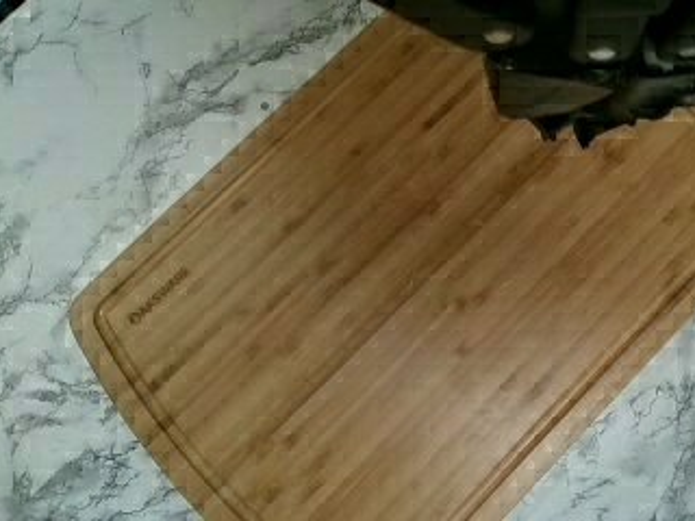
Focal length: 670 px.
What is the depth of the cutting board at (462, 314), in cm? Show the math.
Real size: about 29.5 cm
Edge pixels: (274, 113), (577, 436)
Size in the image = sqrt((577 - 274)^2 + (436 - 113)^2) = 443 px
Depth = focal length * real size / size in the image = 670 * 29.5 / 443 = 44.6 cm
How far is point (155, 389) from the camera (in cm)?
43.2
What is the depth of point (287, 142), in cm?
45.9
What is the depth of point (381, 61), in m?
0.467
